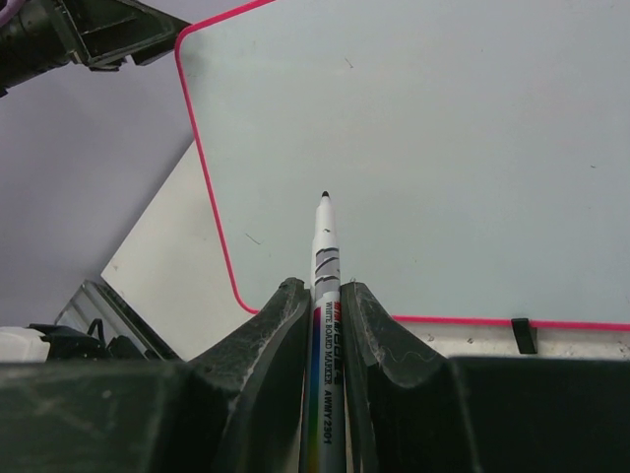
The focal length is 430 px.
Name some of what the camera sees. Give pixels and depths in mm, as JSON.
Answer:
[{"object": "marker", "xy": [323, 247], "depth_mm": 151}]

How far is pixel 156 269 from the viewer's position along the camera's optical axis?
0.677m

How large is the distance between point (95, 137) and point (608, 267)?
0.734 meters

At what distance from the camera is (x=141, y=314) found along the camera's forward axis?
647 mm

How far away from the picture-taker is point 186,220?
27.31 inches

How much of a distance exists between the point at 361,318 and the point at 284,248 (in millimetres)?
334

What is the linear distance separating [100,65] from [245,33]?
137 millimetres

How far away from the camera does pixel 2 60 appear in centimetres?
38.4

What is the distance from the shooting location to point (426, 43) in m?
0.313

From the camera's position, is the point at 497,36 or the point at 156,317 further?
the point at 156,317

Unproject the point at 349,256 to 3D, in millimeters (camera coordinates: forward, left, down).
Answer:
(399, -33, 19)

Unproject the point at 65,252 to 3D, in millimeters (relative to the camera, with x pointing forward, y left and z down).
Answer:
(744, 426, 28)

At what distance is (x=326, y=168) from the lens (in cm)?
38.3

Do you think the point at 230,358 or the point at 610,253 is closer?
the point at 230,358

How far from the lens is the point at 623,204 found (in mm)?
283

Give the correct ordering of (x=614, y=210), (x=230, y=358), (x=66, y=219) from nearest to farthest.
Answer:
(x=230, y=358)
(x=614, y=210)
(x=66, y=219)

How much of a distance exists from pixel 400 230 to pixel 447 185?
0.185 ft

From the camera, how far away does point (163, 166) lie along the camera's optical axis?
2.662 feet
